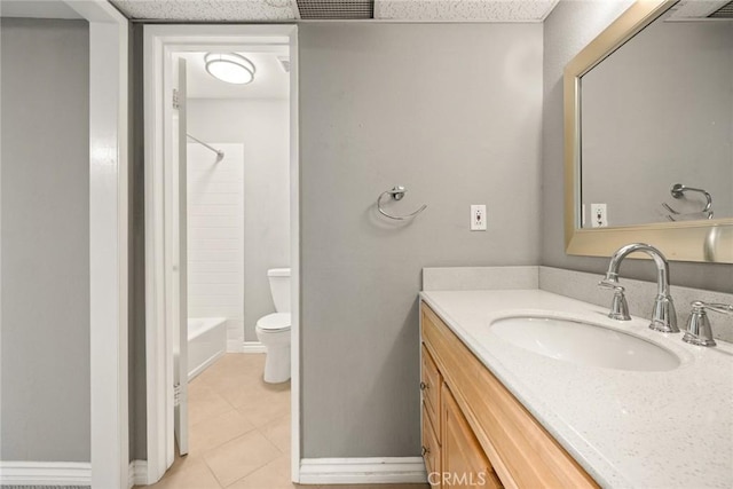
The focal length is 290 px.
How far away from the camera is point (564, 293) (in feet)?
3.79

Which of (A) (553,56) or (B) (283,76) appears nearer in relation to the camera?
(A) (553,56)

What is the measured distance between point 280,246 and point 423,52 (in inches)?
78.2

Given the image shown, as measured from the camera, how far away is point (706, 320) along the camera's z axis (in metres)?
0.62

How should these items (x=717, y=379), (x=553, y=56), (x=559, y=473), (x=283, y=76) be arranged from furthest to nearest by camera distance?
(x=283, y=76), (x=553, y=56), (x=717, y=379), (x=559, y=473)

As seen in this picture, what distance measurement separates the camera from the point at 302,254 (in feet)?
4.32

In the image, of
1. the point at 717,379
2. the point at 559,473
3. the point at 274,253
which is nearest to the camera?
the point at 559,473

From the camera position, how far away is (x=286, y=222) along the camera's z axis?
2723mm

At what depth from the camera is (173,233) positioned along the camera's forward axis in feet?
4.68

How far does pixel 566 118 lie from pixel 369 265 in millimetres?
1006

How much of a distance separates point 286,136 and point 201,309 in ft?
5.95

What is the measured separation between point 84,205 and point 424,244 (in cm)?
155

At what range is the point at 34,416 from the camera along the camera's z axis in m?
1.31

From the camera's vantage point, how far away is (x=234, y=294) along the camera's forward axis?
2.73m

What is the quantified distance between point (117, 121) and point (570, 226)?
75.5 inches

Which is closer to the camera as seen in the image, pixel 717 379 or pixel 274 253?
pixel 717 379

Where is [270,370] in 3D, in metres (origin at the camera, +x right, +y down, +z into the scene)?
(-0.71, 0.94, 2.15)

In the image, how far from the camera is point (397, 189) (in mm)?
1279

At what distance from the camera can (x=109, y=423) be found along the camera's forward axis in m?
1.22

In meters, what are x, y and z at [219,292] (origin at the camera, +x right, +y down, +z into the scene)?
(-1.39, 0.45, 2.72)

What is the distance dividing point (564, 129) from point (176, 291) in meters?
1.91

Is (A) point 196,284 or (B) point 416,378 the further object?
(A) point 196,284

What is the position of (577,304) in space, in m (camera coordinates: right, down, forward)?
(0.75, 0.21, 1.02)
